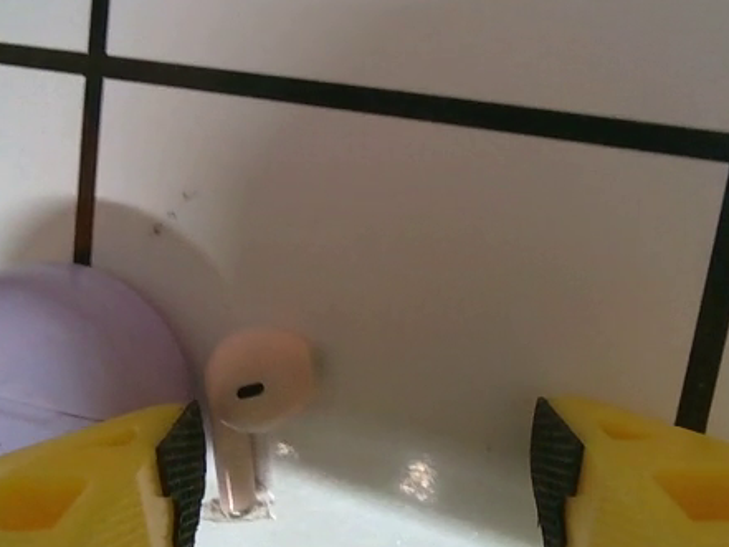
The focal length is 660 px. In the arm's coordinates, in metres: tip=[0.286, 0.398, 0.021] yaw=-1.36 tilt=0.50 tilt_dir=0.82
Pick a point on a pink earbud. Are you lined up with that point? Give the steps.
Pink earbud: at (258, 371)
Going straight down, the gripper lands at: (383, 412)
Gap right in the image ≈ -0.017 m
Gap up in the image ≈ 0.008 m
Image right, in the arm's axes = (cos(yaw), sin(yaw)) = (cos(-1.36), sin(-1.36)) = (0.209, -0.978)
Image up, in the arm's axes = (-sin(yaw), cos(yaw)) = (0.978, 0.209)
Move = gap right × image right + gap up × image up = -0.017 × (0.209, -0.978) + 0.008 × (0.978, 0.209) = (0.004, 0.018) m
Target = tip + move = (0.286, 0.398) + (0.004, 0.018) = (0.290, 0.416) m
Distance to move = √(0.004² + 0.018²) = 0.018 m
Lined up (within 0.02 m)? 0.018 < 0.02, so yes
